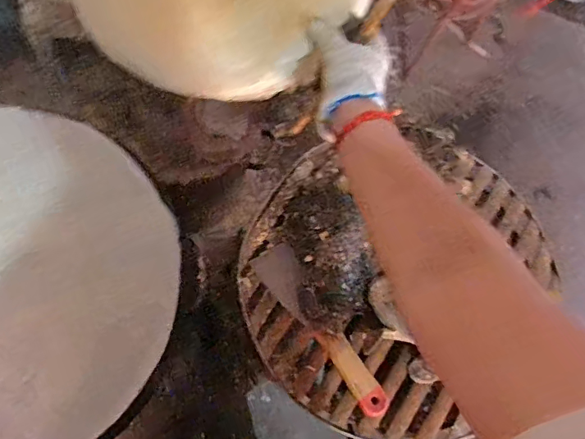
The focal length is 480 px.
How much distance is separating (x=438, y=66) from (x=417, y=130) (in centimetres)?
118.1

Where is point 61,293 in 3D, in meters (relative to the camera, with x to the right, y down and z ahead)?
(-0.233, 0.075, 0.455)

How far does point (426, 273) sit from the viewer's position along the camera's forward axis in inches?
16.32

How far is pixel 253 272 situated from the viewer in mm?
616

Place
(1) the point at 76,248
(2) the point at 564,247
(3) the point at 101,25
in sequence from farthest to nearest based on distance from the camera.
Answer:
(2) the point at 564,247
(3) the point at 101,25
(1) the point at 76,248

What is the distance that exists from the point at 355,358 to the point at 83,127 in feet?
1.342

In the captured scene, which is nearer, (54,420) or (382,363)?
(54,420)

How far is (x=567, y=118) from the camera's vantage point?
1720 millimetres

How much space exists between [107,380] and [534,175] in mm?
1596

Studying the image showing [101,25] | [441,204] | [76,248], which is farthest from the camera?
[101,25]

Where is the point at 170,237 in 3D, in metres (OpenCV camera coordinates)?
(-0.131, 0.019, 0.497)

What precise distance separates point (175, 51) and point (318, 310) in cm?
36.3

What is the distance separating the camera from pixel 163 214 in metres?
0.500

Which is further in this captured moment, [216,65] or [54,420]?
[216,65]

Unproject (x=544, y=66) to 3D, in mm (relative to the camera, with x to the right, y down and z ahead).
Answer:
(777, -492, 1698)

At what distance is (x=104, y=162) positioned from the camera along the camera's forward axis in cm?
48.9

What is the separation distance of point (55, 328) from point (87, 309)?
0.036 metres

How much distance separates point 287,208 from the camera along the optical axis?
2.100 ft

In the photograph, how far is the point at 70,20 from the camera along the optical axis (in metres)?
0.596

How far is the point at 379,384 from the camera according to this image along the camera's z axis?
1.958 feet

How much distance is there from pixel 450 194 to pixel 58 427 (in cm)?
41.5

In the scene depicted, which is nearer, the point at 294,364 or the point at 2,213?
the point at 2,213

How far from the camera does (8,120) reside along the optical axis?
18.84 inches
